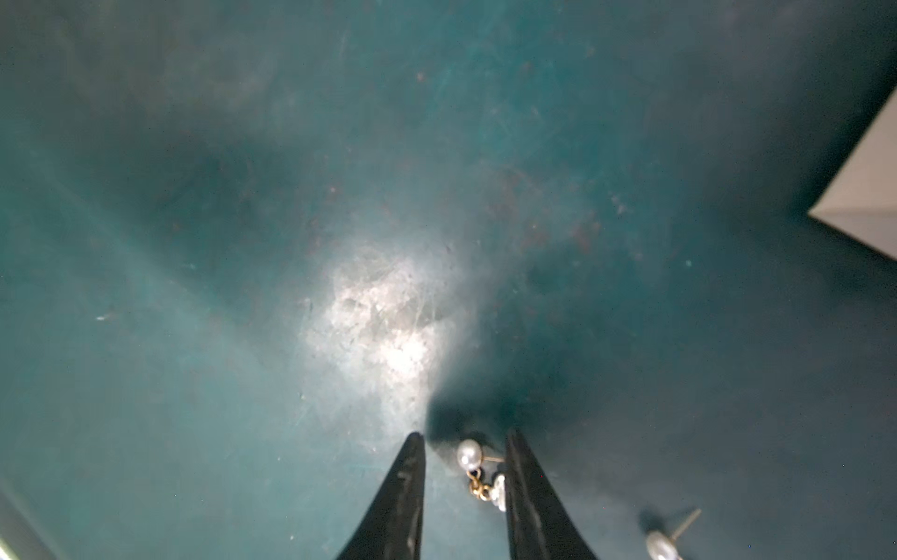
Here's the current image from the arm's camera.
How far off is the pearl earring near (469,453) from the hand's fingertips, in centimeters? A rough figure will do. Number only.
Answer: 1
